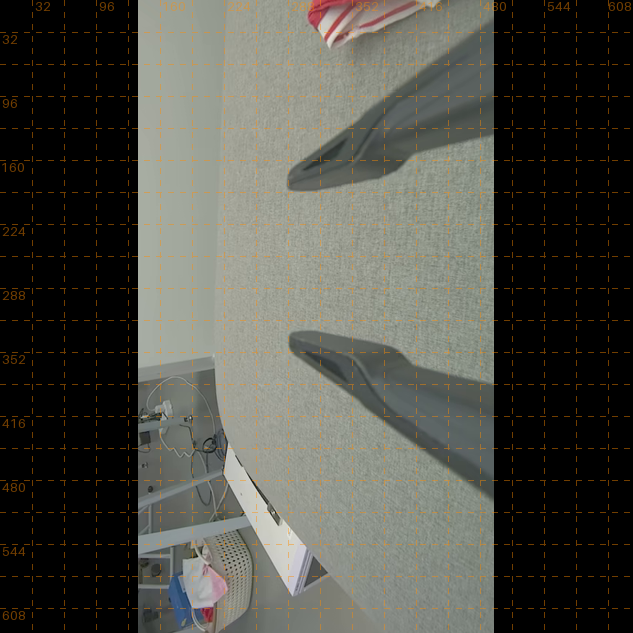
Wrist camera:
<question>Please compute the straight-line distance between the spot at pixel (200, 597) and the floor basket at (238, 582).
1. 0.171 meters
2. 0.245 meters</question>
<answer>1.</answer>
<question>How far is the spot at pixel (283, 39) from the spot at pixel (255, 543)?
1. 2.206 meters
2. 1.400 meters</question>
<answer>2.</answer>
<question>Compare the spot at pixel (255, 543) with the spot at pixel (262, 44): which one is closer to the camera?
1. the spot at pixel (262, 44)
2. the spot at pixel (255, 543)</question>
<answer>1.</answer>
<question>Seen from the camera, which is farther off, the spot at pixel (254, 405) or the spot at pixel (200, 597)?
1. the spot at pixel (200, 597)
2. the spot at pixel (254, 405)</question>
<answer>1.</answer>
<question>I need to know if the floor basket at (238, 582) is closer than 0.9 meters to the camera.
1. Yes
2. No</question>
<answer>2.</answer>
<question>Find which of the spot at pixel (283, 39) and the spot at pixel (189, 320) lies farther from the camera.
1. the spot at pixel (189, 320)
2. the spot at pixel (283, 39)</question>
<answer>1.</answer>
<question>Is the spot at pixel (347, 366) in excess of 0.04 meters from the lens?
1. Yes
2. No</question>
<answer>1.</answer>
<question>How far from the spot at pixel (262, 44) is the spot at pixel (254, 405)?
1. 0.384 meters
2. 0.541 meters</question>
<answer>1.</answer>
